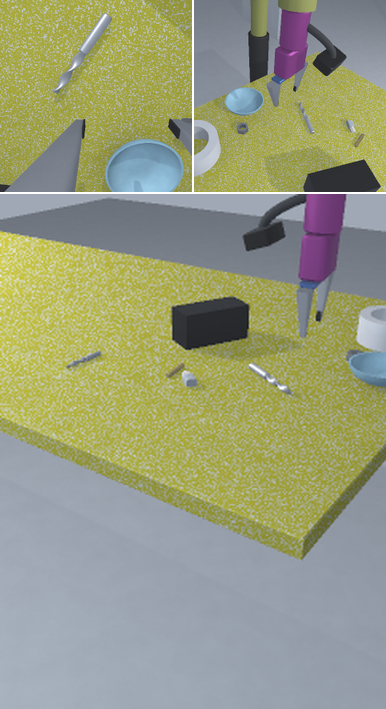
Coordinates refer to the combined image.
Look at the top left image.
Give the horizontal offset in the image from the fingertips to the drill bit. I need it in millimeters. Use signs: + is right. -38
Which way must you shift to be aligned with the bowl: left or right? right
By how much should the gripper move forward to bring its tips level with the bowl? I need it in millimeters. 74
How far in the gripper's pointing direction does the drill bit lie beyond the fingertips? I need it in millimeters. 68
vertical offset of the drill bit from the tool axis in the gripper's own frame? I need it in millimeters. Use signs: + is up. 52
